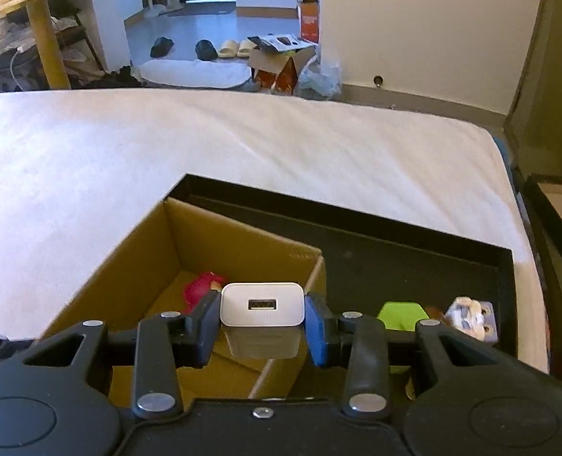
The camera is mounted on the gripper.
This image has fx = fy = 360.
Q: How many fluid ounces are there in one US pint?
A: There are 16 US fluid ounces in one US pint.
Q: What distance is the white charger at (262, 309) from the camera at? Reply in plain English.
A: Roughly 126 millimeters from the viewpoint.
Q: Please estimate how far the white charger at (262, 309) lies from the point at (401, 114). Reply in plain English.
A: Around 534 millimeters.
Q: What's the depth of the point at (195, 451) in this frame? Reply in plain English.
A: The camera is 46 millimeters from the point at (195, 451).
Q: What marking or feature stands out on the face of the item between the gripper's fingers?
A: It has a small dark rectangular slot, like a USB port, on its plain white face.
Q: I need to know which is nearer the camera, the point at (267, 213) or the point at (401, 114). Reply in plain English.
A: I'd say the point at (267, 213).
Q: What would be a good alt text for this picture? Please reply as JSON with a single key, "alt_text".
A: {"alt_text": "A black robotic gripper holds a white adapter over an open cardboard box on a table covered with a white cloth."}
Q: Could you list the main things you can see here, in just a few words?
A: Gripper, white adapter, cardboard box, black tray, small colourful objects, white cloth, shoes
